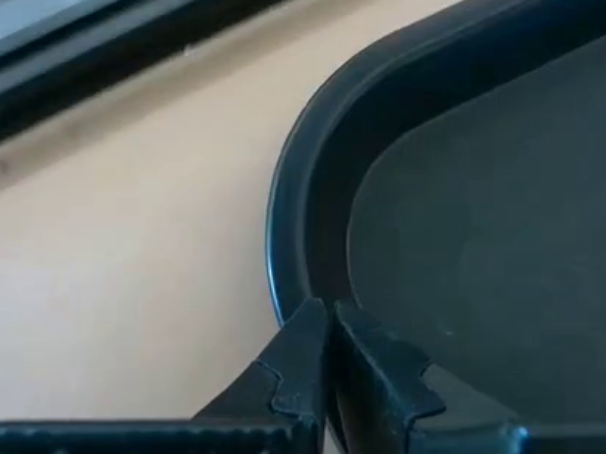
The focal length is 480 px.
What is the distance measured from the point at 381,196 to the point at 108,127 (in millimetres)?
83

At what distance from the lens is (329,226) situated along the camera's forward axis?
0.129 metres

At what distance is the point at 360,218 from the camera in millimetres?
136

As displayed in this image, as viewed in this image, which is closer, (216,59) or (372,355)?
(372,355)

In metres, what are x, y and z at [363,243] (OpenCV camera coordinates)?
(0.017, 0.005, 0.134)

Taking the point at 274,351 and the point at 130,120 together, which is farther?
the point at 130,120

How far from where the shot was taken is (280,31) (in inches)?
5.94

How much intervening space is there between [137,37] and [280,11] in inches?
1.80

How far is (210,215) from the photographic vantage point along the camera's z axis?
0.131 metres

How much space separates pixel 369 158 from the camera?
0.140 metres

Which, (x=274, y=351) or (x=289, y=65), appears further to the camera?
(x=289, y=65)

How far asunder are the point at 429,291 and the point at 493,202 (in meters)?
0.033

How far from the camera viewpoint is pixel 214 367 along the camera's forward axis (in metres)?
0.118

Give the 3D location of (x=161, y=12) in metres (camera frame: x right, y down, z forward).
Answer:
(-0.044, -0.067, 0.148)

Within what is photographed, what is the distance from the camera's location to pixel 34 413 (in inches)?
4.50

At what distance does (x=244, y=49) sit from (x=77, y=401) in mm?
111

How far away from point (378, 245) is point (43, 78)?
110 millimetres

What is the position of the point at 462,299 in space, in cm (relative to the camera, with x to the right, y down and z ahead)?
(4.2, 1.9, 12.8)

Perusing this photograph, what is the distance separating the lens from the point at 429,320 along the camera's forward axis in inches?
4.94

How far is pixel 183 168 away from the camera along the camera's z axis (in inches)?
5.33

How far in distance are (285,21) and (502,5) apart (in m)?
0.063
